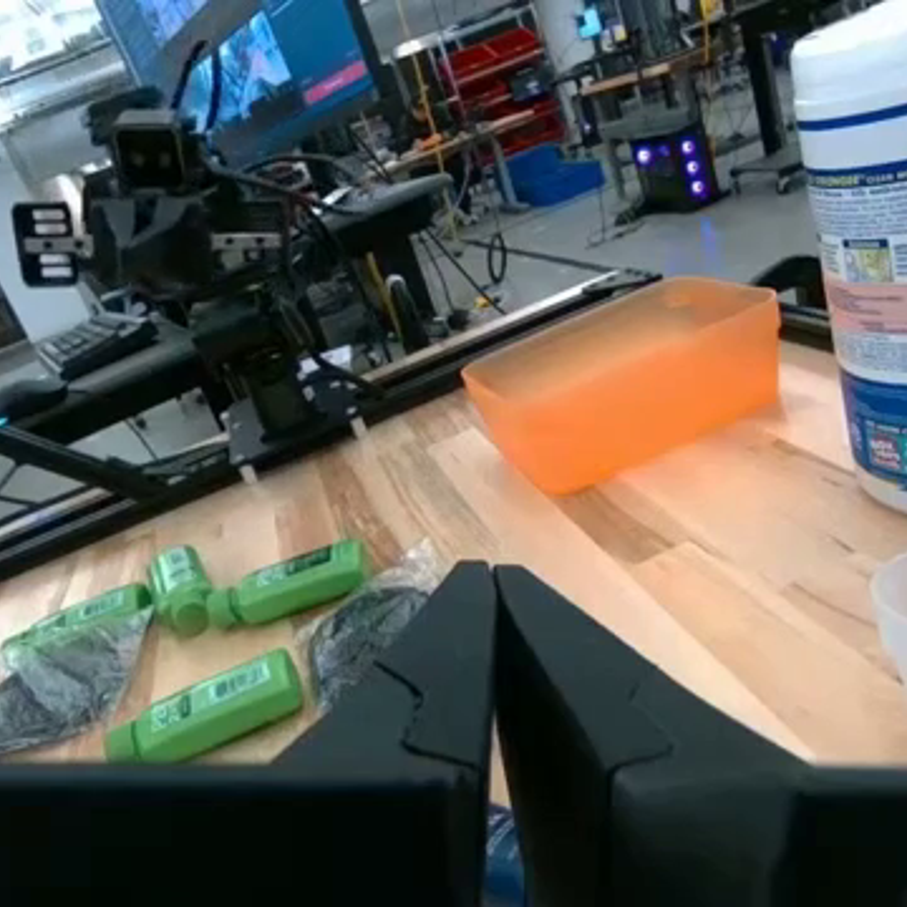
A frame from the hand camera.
1. what sideways move puts the gripper in line with the orange bin @ (651, 369)? (Unit: m) Count right as positive.
0.125
2. How far should the end effector advance along its axis to be level with the orange bin @ (651, 369)? (Unit: m)
0.364
